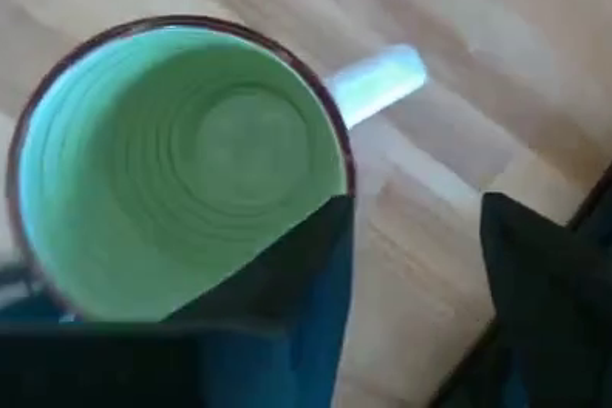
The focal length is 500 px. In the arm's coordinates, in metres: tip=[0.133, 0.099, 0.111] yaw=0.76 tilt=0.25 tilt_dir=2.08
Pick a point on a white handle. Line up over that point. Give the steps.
White handle: pixel (371, 84)
Spot straight below the gripper: (388, 145)
Gap right in the picture ≈ -0.007 m
Gap up in the picture ≈ 0.026 m
Picture right, in the arm's axes = (cos(yaw), sin(yaw)) = (cos(0.76), sin(0.76)) = (0.725, 0.689)
Picture up, in the arm's axes = (-sin(yaw), cos(yaw)) = (-0.689, 0.725)
Move = gap right × picture right + gap up × picture up = -0.007 × (0.725, 0.689) + 0.026 × (-0.689, 0.725) = (-0.023, 0.014) m
New position = tip + move = (0.133, 0.099) + (-0.023, 0.014) = (0.110, 0.113) m
Length of the move = √((-0.023)² + 0.014²) = 0.027 m
Lined up already (within 0.02 m)? 0.027 ≥ 0.02, so no
